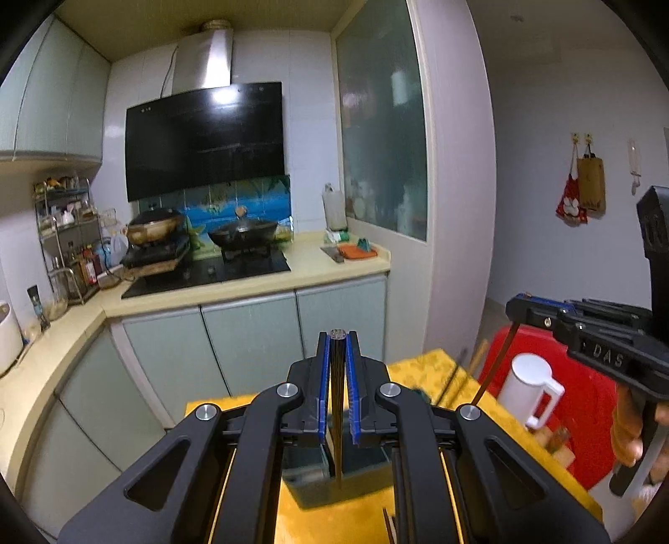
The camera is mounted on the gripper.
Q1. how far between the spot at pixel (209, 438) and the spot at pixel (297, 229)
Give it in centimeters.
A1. About 143.8 cm.

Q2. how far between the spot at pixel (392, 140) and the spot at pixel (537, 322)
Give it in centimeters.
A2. About 90.6 cm.

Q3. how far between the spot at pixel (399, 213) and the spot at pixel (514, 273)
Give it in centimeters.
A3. About 152.8 cm.

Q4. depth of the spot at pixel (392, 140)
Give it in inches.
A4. Somewhere near 33.6 in.

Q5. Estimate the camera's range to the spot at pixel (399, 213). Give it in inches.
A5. Somewhere near 36.7 in.

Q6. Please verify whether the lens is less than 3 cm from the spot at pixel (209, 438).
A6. No.

